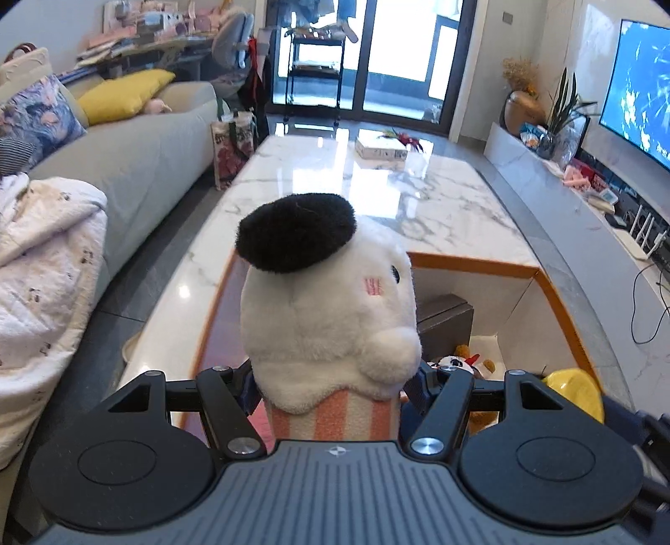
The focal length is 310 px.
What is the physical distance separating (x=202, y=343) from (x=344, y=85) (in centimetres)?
271.6

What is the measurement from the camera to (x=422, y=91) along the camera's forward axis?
240.6cm

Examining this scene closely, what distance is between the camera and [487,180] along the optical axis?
183.2 cm

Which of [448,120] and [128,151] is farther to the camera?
[448,120]

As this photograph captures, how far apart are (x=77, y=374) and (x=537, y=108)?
2.700 meters

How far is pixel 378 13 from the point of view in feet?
6.224

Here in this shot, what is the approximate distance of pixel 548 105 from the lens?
1553mm

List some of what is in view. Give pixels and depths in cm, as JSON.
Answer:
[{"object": "white marble table", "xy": [377, 201], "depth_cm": 56.1}]

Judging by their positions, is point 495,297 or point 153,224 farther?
point 153,224

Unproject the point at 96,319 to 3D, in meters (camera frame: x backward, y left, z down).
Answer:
(-0.731, 0.724, 0.115)

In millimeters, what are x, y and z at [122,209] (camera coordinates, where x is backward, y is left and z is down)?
(-681, 574, -192)

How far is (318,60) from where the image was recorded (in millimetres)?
2001

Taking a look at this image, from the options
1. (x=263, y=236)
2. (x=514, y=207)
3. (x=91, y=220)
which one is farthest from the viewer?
(x=514, y=207)

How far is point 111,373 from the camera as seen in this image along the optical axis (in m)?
0.630

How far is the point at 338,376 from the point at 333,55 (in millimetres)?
2602

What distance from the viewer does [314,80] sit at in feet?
7.258

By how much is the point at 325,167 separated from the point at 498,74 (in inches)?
91.79

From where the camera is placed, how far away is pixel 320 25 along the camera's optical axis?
1.776 m
